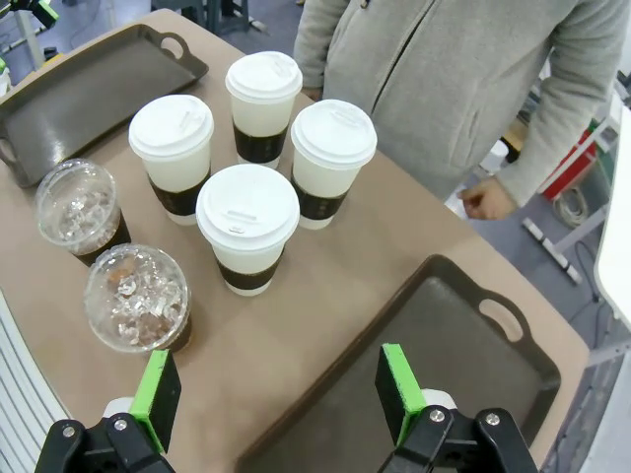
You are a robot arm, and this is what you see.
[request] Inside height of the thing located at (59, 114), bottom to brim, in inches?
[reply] 0.9
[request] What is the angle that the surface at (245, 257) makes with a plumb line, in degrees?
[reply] 7
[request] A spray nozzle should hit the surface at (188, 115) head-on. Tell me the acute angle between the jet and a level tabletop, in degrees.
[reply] 87
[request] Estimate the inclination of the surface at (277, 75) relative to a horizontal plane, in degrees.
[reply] 5
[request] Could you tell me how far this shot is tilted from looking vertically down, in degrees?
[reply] 29
